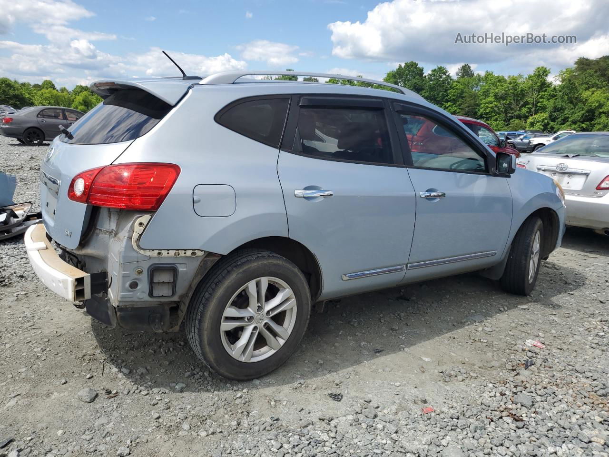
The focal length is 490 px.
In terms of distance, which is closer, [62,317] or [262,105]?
[262,105]

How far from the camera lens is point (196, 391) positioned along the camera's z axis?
2973 millimetres

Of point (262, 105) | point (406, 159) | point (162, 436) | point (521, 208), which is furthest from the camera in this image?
point (521, 208)

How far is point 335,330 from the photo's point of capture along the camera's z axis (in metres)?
3.90

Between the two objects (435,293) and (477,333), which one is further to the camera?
(435,293)

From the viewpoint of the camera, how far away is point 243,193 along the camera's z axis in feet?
9.15

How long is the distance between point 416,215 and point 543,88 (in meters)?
71.4

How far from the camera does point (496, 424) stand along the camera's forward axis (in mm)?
2762

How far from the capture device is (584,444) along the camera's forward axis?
2.62 m

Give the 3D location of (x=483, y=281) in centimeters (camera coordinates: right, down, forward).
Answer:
(193, 57, 528)

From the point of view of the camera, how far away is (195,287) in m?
2.80

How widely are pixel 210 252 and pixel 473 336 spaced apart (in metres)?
2.33

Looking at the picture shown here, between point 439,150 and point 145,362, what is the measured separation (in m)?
2.76

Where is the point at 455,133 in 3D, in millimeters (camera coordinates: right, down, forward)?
(1270, -802, 4117)

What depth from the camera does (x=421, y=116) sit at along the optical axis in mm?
3875

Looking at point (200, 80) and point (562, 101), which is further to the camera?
point (562, 101)

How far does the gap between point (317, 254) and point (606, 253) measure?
5531 millimetres

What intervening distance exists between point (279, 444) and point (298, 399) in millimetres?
435

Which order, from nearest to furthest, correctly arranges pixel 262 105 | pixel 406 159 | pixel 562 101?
pixel 262 105 → pixel 406 159 → pixel 562 101

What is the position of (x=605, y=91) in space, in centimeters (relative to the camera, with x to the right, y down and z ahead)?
(3672, -1672, 5966)

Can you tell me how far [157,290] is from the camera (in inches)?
105

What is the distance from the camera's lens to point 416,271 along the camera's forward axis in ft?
12.6

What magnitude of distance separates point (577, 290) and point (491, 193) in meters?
1.85
